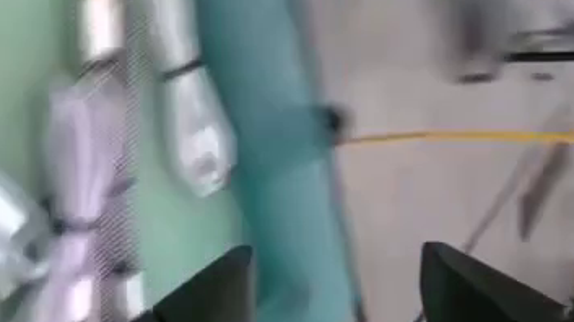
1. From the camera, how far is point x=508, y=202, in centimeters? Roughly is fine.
327
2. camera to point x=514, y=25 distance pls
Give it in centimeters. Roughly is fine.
274
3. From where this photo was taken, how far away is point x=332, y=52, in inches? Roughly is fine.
70
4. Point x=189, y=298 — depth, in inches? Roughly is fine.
3
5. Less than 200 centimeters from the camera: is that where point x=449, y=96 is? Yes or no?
no
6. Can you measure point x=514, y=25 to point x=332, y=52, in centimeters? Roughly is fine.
146
